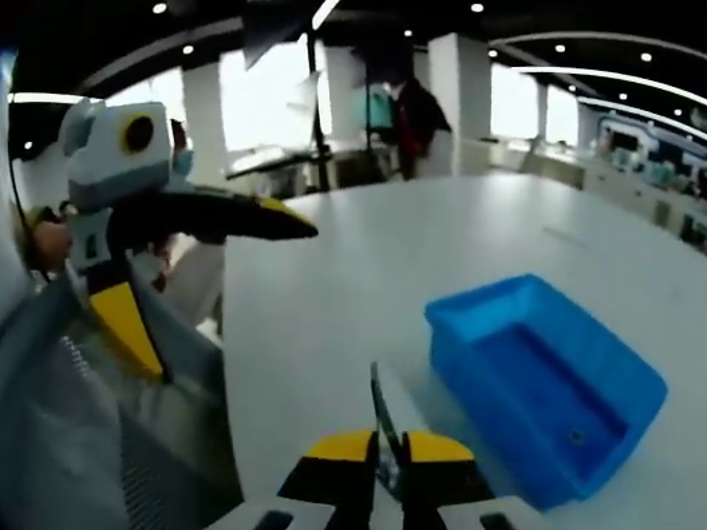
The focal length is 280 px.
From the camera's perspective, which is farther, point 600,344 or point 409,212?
point 409,212

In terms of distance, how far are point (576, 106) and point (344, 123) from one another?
4859mm

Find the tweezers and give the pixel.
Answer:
(380,411)

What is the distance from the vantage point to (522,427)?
114 millimetres

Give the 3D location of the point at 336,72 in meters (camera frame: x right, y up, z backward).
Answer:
(-0.326, 2.820, -3.469)

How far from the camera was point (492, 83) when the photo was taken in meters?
3.15

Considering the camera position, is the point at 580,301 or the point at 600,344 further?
the point at 580,301

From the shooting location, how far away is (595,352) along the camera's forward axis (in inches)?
6.06

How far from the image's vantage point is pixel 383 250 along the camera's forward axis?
0.41m

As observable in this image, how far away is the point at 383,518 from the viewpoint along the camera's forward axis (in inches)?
4.39

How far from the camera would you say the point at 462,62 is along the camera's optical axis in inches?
114.96

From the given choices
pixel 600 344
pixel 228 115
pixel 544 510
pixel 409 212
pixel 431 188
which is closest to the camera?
pixel 544 510

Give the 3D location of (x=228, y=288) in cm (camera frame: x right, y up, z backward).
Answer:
(-16.9, -2.8, -35.5)

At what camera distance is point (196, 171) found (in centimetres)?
350.8

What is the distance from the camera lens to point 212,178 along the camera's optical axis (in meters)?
3.63

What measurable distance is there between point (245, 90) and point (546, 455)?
14.332 feet

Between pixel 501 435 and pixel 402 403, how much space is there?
0.08 m

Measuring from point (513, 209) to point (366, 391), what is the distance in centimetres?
55.7
